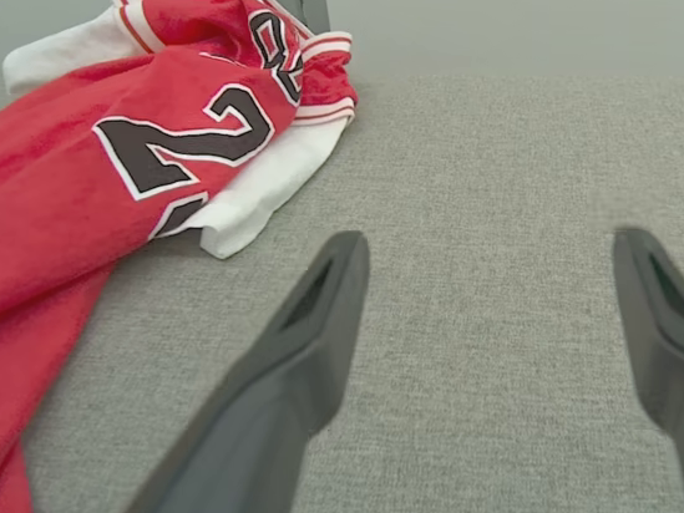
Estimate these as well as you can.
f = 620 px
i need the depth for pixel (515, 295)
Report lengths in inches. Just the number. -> 9.6
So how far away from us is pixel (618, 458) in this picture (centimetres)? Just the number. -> 19.0
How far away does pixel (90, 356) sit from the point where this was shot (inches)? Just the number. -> 10.0
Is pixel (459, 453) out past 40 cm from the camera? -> no
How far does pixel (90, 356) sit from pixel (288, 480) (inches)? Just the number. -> 7.7
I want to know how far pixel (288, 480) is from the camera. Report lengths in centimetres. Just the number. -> 7.9
